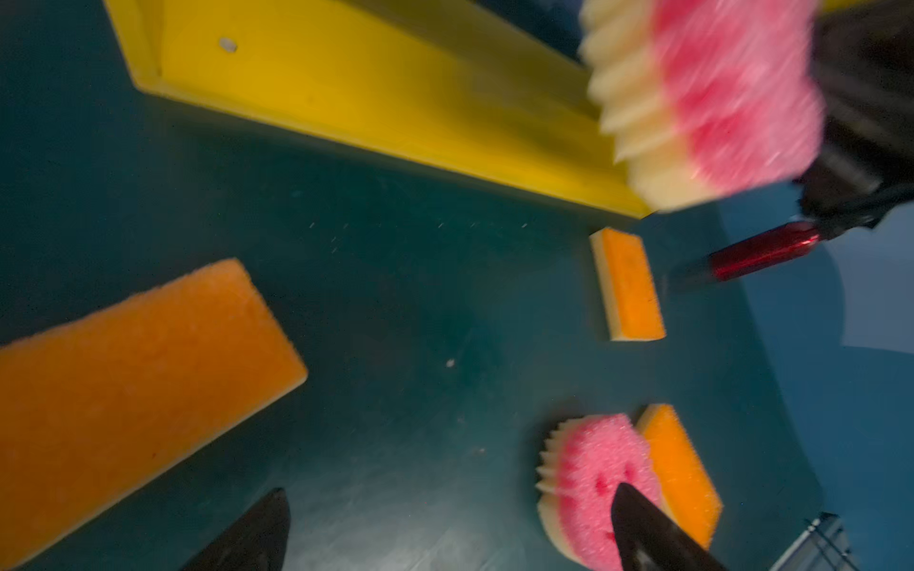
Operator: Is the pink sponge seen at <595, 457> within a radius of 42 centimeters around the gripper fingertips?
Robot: Yes
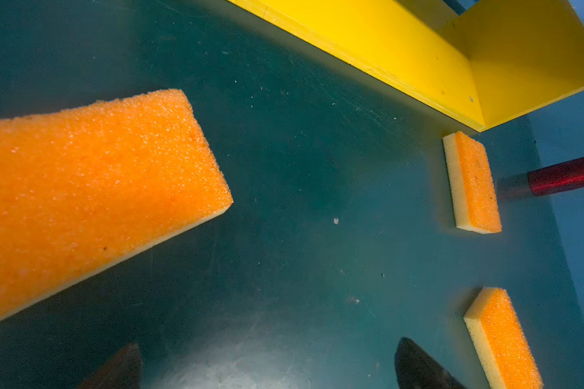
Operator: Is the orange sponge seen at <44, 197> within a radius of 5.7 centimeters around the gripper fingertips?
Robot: No
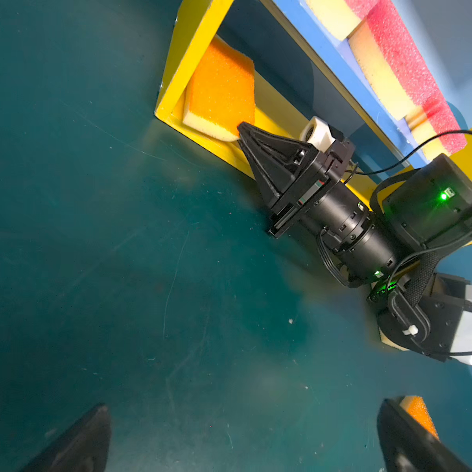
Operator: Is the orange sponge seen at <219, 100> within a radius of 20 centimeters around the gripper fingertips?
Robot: No
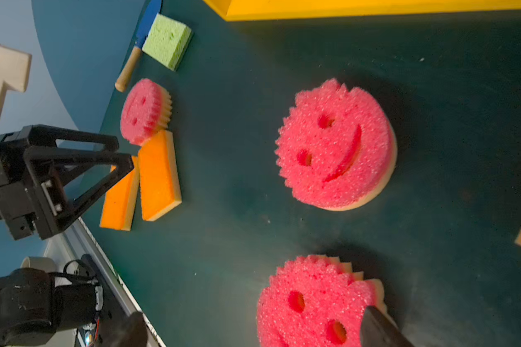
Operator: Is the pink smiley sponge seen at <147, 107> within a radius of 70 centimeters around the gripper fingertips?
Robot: Yes
